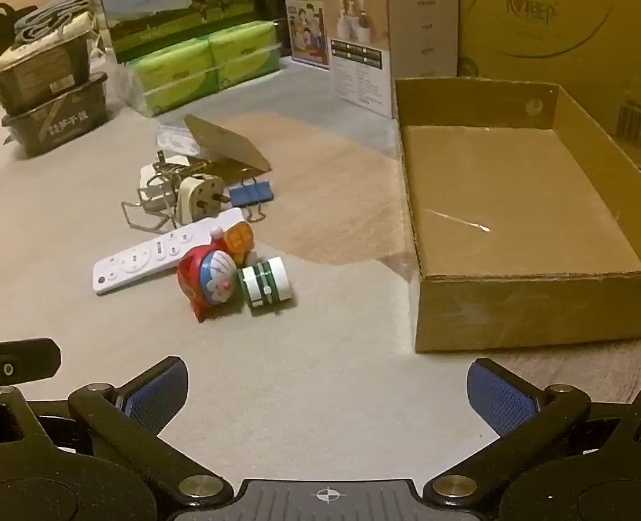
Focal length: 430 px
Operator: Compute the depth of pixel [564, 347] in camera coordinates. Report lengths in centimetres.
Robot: 25.5 cm
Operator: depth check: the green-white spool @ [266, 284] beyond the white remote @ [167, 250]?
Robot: No
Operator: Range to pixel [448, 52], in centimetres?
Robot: 52.5 cm
